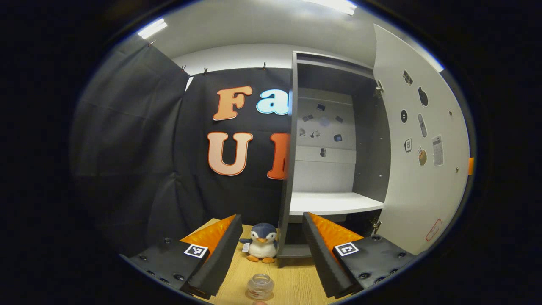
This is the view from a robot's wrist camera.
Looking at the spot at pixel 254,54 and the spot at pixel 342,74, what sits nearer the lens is the spot at pixel 342,74.
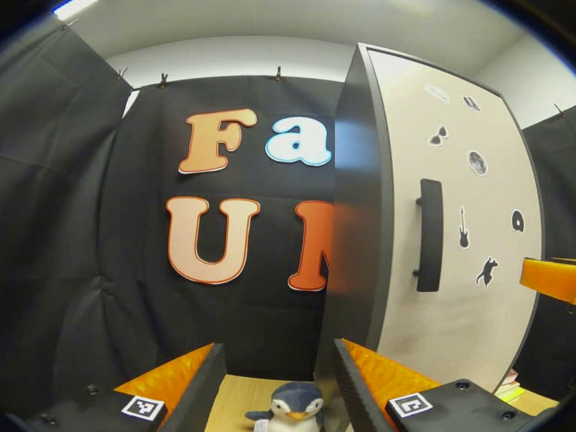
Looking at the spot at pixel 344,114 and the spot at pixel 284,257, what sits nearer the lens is the spot at pixel 344,114.
